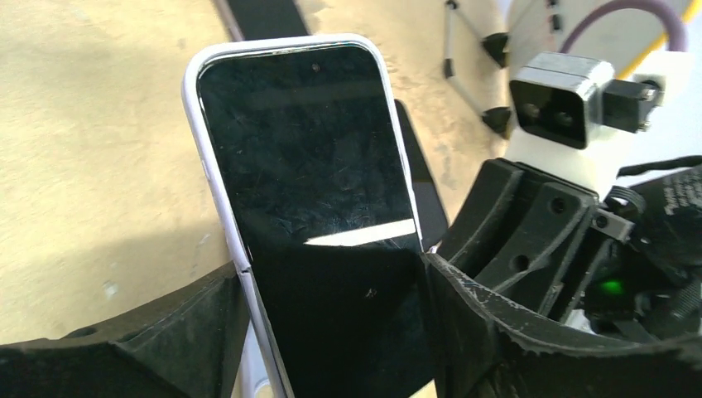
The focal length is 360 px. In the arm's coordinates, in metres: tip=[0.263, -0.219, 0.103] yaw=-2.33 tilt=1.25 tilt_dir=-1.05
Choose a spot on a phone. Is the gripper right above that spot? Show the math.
Phone: pixel (288, 101)
Where the gripper would land: (337, 262)
Error right in the picture ≈ -0.046 m
Error up in the picture ≈ 0.041 m
Picture right, in the arm's axes = (cos(yaw), sin(yaw)) = (cos(-2.33), sin(-2.33)) = (-0.688, -0.725)
Picture up, in the arm's axes = (-sin(yaw), cos(yaw)) = (0.725, -0.688)
Move = error right * picture right + error up * picture up = -0.046 * (-0.688, -0.725) + 0.041 * (0.725, -0.688) = (0.061, 0.005) m
Target = tip + move = (0.263, -0.219) + (0.061, 0.005) = (0.324, -0.214) m
Distance to move = sqrt(0.061^2 + 0.005^2) = 0.061 m
Lined up (within 0.02 m)? 0.061 >= 0.02, so no
